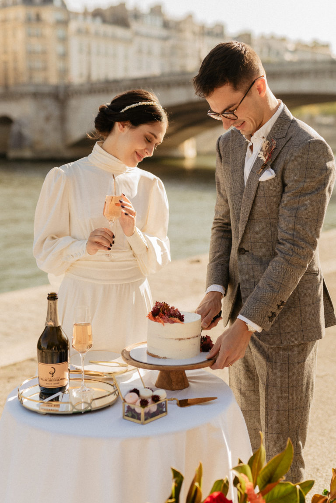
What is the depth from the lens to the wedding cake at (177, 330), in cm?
191.8
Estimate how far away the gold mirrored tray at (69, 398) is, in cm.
183.1
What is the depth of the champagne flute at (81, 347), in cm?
179.8
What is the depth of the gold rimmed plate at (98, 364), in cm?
218.0
